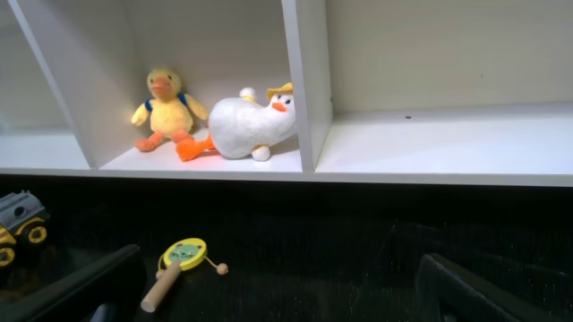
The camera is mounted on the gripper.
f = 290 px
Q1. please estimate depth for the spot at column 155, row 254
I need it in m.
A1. about 0.375 metres

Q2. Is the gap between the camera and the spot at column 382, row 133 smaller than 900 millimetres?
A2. yep

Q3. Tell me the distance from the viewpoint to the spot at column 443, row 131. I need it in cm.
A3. about 37.4 centimetres

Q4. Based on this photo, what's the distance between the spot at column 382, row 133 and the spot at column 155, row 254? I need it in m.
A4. about 0.337 metres

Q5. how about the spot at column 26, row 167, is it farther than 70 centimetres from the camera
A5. nope

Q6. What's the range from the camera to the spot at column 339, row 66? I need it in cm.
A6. about 45.7 centimetres

